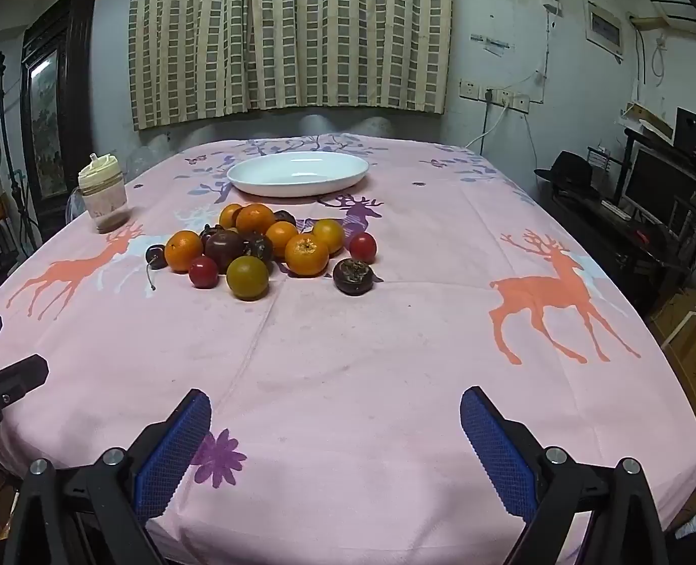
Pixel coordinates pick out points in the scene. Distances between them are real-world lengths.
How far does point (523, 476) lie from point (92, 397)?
0.845 feet

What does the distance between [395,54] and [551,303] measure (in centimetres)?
106.0

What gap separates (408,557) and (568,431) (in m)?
0.135

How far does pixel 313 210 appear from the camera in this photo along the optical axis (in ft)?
1.391

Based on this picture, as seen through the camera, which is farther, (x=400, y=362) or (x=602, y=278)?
(x=602, y=278)

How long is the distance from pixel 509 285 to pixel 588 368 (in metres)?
0.120

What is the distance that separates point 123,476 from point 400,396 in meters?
0.157

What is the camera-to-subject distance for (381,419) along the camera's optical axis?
0.164 meters

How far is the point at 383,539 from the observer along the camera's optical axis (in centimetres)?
10.5

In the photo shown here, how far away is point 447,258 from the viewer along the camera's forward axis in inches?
12.92

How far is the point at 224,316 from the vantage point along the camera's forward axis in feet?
0.794

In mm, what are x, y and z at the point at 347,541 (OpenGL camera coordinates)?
(1, -116, -104)

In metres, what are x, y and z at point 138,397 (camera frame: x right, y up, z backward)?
(-0.145, -0.077, -0.168)

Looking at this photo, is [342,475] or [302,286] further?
[302,286]

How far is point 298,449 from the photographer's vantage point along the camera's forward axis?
0.469 ft

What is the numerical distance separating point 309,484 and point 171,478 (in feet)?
0.267

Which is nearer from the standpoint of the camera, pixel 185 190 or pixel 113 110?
pixel 185 190

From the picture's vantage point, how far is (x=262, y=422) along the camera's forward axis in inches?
6.18

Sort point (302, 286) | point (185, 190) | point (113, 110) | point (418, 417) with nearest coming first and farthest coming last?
point (418, 417)
point (302, 286)
point (185, 190)
point (113, 110)

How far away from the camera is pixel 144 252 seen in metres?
0.337

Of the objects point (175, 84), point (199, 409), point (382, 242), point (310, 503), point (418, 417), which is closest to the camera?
point (199, 409)

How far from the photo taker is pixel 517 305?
26.0cm

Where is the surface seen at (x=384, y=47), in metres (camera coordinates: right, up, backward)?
(0.142, 0.867, -0.894)
